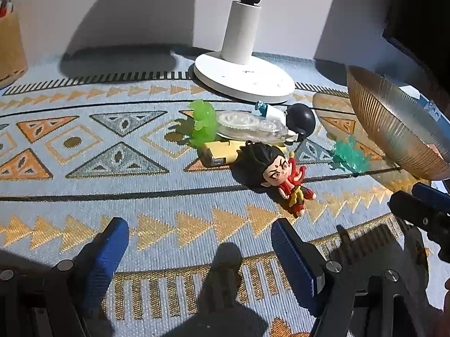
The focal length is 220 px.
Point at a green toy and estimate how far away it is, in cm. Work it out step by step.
Location: (203, 112)
Edge pixels: (203, 100), (203, 143)
Apparent size = 143 - 100 = 43 px
Physical size ≈ 3.9 cm
Depth = focal length * physical size / apparent size = 220 * 3.9 / 43 = 20.0 cm
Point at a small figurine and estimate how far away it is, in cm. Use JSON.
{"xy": [264, 162], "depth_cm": 16.5}
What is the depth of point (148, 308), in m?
0.104
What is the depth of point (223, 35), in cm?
35.9
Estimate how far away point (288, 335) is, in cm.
9.6
